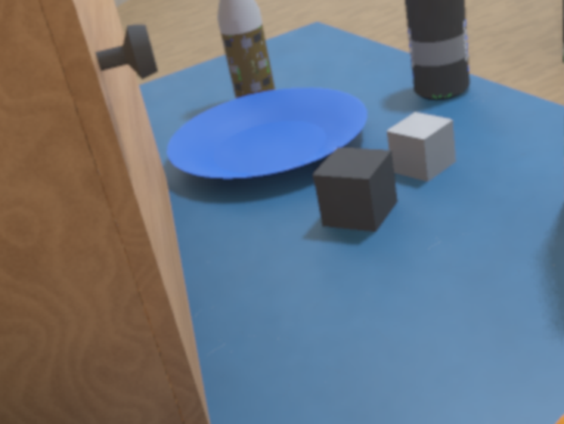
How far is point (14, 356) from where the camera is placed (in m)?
0.449

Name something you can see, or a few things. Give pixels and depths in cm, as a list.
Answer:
- jar [436, 22]: 85.0 cm
- cube [423, 145]: 73.1 cm
- bottle [242, 36]: 92.5 cm

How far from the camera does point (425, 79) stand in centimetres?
88.5

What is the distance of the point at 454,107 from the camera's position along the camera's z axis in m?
0.877

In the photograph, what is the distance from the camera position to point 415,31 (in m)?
0.866

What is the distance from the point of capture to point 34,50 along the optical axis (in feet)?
1.238

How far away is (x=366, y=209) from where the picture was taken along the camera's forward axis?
0.680 m

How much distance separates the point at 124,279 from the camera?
44.0 cm

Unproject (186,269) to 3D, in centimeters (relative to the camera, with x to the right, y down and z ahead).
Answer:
(-8.1, 4.9, 69.2)

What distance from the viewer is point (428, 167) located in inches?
29.22
